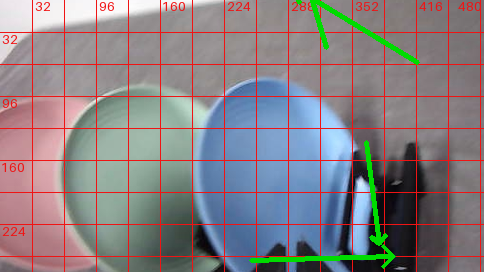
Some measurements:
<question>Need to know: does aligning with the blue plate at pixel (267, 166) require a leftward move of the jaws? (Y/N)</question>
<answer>Y.</answer>
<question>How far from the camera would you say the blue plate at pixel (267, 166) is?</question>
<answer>It's roughly 0.381 meters from the lens.</answer>
